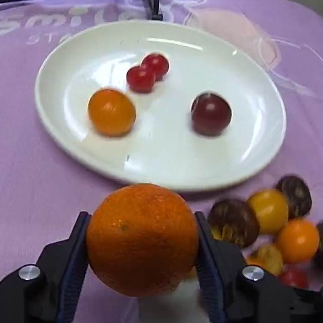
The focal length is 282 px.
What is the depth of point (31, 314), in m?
0.06
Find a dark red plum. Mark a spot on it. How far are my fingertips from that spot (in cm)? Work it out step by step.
Where the fingertips would meet: pixel (139, 224), depth ≈ 13.1 cm
Dark red plum: pixel (211, 113), depth ≈ 24.7 cm
Ahead = object depth - fingertip depth = 24.7 - 13.1 = 11.6 cm
Right of the fingertips ≈ 6.5 cm
Down from the fingertips ≈ -6.8 cm
Distance = √(ahead² + right² + down²) = √(11.6² + 6.5² + (-6.8)²) = 14.9 cm
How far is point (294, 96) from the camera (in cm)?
33.0
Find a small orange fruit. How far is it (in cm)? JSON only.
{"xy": [111, 112], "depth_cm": 23.4}
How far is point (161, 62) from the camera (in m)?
0.30
